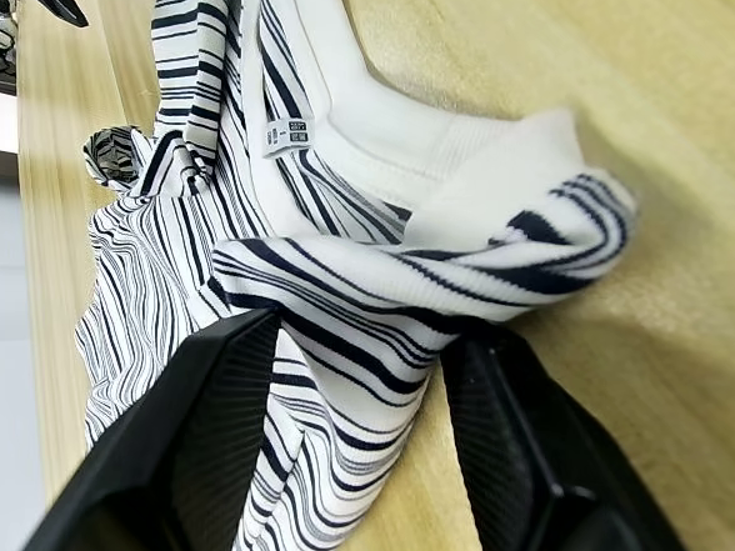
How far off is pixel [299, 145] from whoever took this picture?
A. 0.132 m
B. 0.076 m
A.
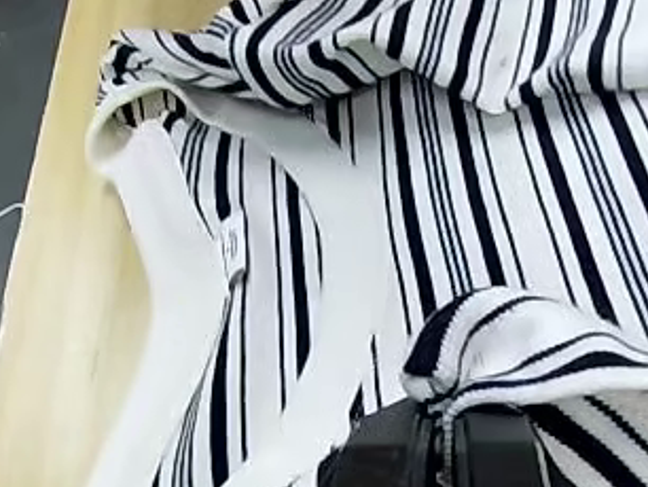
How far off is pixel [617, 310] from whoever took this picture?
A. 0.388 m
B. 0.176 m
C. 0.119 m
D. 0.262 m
C.
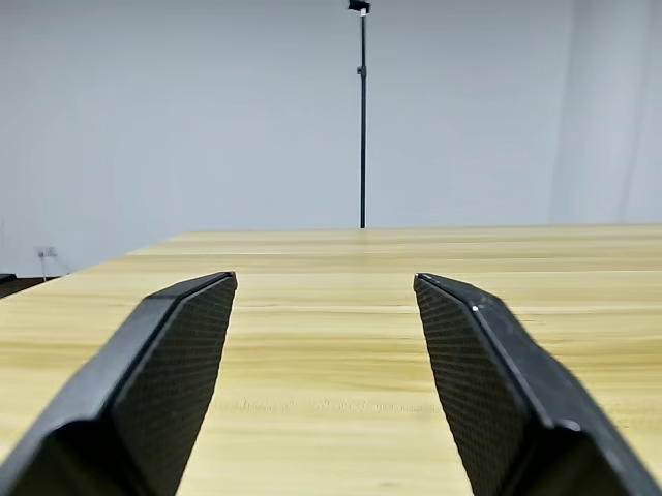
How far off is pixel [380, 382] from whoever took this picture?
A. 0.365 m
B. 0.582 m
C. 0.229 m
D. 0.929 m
C.
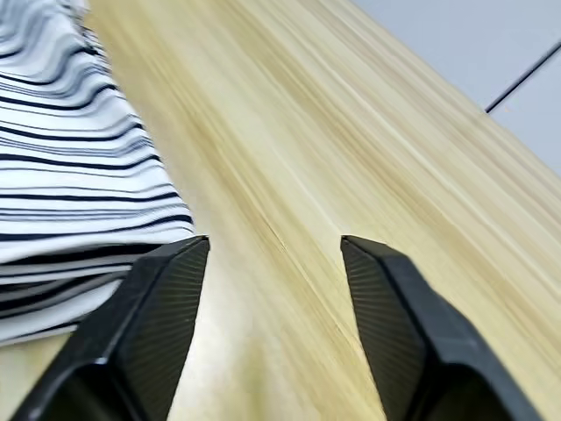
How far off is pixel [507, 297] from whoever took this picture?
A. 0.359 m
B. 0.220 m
B.
